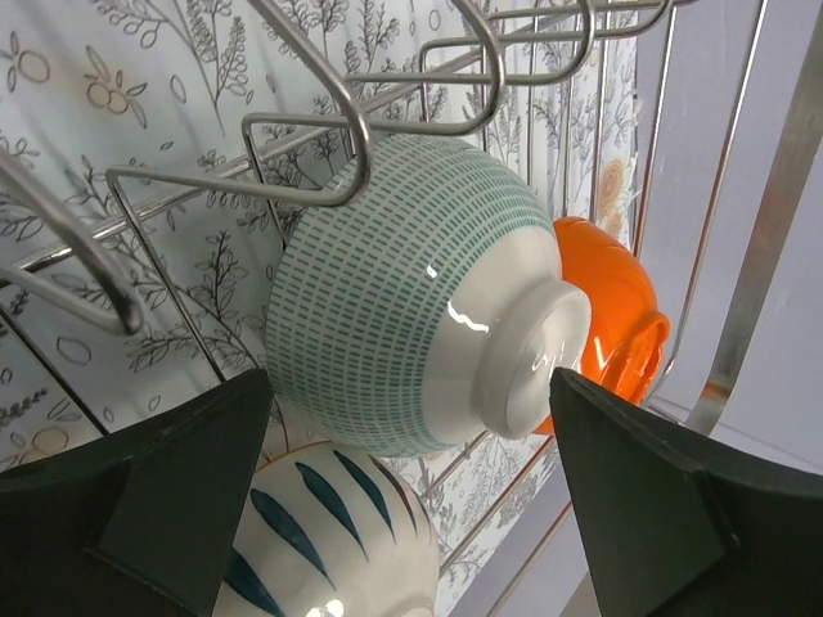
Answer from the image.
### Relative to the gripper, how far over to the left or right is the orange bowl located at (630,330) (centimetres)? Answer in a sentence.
Measured left/right from the fingertips, the orange bowl located at (630,330) sits 9.7 cm to the right.

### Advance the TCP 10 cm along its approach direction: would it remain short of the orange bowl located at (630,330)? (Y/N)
N

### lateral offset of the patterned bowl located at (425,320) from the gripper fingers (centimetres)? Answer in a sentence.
The left/right displacement of the patterned bowl located at (425,320) relative to the tool tip is 0.5 cm to the right.

